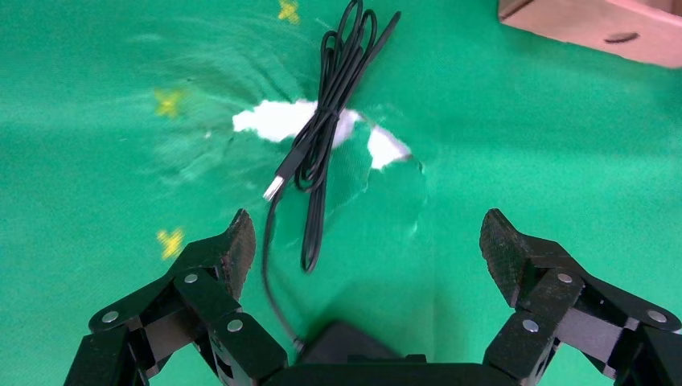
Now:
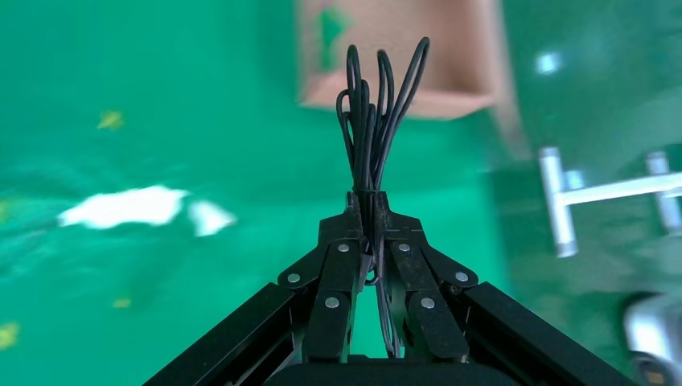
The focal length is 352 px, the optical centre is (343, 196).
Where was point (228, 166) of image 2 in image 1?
[411, 88]
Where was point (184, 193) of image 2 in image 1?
[358, 114]
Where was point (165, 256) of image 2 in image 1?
[332, 186]
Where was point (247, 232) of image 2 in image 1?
[422, 173]
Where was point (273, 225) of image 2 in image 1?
[451, 169]
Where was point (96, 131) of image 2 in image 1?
[276, 22]
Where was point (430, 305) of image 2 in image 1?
on the gripper
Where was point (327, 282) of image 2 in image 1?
on the gripper
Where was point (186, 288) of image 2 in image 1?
[351, 226]
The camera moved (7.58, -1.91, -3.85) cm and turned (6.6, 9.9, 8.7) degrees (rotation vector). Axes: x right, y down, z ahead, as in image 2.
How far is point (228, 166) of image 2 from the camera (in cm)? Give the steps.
Match in image 1: (411, 88)
Lens distortion: small
Corrected for the turn = (411, 88) rotated by (-6.6, -9.9, -8.7) degrees = (335, 128)
Parallax in x = 335 - 228 = 107 px
Pixels from centre = 335 - 343 = -8 px
Depth = (focal length × move right - pixels from centre × move ahead) / parallax = (352 × 7.58 - (-8) × (-3.85)) / 107 = (2668.16 - 30.8) / 107 = 2637.36 / 107 = 24.6 cm
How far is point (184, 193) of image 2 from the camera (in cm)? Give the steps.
Match in image 1: (358, 114)
Lens distortion: small
Corrected for the turn = (358, 114) rotated by (-6.6, -9.9, -8.7) degrees = (288, 158)
Parallax in x = 288 - 184 = 104 px
Pixels from centre = 288 - 343 = -55 px
Depth = (focal length × move right - pixels from centre × move ahead) / parallax = (352 × 7.58 - (-55) × (-3.85)) / 104 = (2668.16 - 211.75) / 104 = 2456.41 / 104 = 23.6 cm
